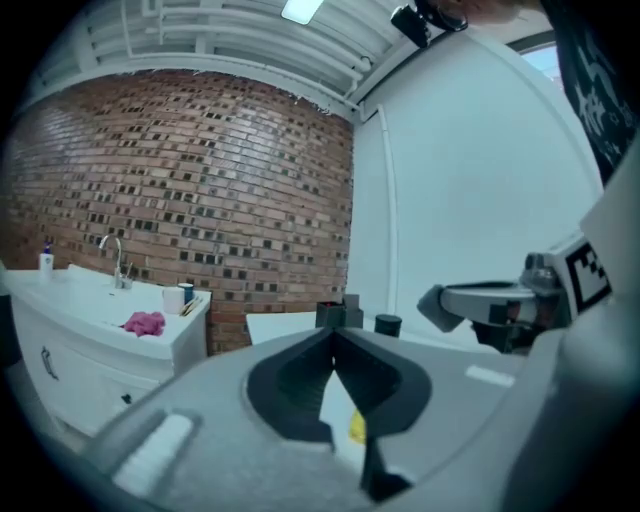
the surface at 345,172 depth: 43.3 inches.
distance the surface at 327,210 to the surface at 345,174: 14.6 inches.
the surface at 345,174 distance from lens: 43.3 inches.
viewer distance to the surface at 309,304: 35.5 inches.
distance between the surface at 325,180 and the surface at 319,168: 3.9 inches.
